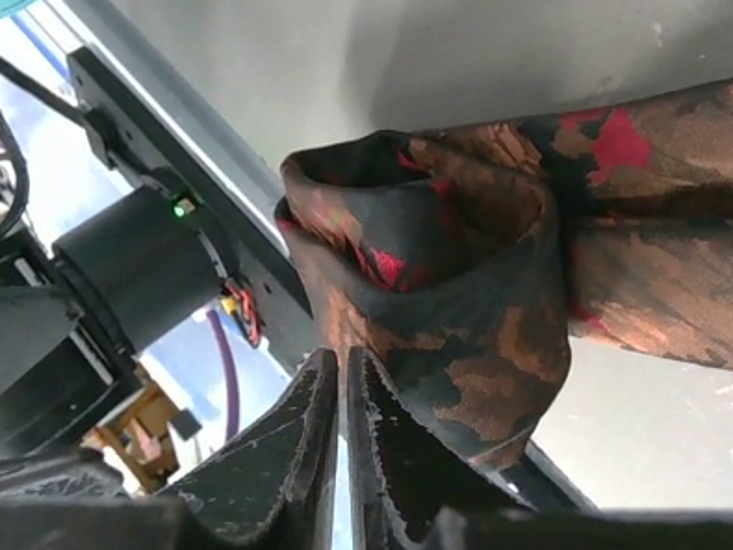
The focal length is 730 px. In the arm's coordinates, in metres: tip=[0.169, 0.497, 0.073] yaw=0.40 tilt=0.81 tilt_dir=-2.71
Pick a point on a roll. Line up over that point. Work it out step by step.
Roll: at (442, 274)
Spot straight below the gripper: (523, 213)
Gap right in the picture ≈ 0.008 m (measured parallel to the ground, though from here the point appears left of the landing spot)
Gap up in the picture ≈ 0.021 m (measured parallel to the ground, though from here the point appears below the landing spot)
Picture right, in the arm's axes = (cos(yaw), sin(yaw)) = (cos(0.40), sin(0.40)) = (0.921, 0.389)
Picture up, in the arm's axes = (-sin(yaw), cos(yaw)) = (-0.389, 0.921)
Move = gap right × picture right + gap up × picture up = 0.008 × (0.921, 0.389) + 0.021 × (-0.389, 0.921) = (-0.001, 0.022) m
New position = tip + move = (0.169, 0.497) + (-0.001, 0.022) = (0.168, 0.519) m
Distance to move = √((-0.001)² + 0.022²) = 0.022 m
Lined up already (within 0.02 m)? 0.022 ≥ 0.02, so no
